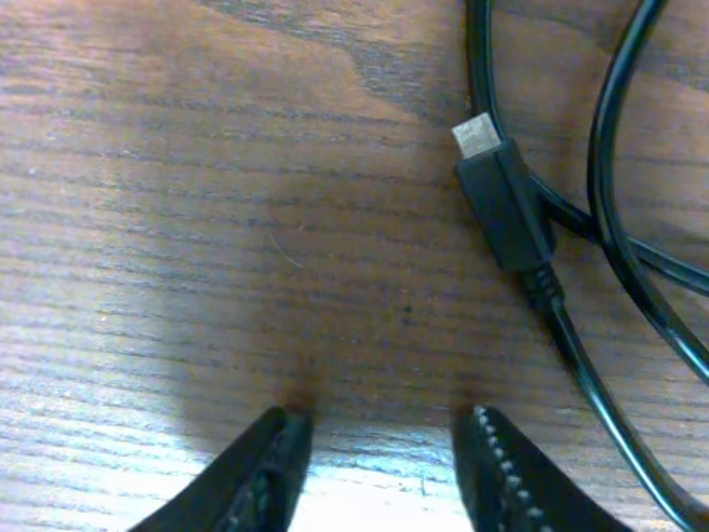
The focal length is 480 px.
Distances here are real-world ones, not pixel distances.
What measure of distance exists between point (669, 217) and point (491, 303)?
3.7 cm

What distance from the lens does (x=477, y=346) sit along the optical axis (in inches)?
3.63

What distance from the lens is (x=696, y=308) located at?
0.291 ft

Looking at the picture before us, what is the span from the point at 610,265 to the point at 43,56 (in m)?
0.11

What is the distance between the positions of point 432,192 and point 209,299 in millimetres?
47

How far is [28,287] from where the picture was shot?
9.5 cm

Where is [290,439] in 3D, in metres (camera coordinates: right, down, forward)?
(-0.012, 0.032, 0.090)

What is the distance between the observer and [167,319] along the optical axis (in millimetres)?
95

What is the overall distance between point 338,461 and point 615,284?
6.5cm

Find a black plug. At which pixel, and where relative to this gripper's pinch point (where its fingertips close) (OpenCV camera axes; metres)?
(504, 207), offset (0.021, -0.044, -0.015)

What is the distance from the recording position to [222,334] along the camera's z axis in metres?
0.10

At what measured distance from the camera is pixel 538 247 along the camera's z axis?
80 millimetres

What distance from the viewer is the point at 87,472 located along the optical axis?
0.330ft

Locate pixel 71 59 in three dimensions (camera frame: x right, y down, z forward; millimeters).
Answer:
(-51, -37, 88)

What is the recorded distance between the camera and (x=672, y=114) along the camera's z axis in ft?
0.28
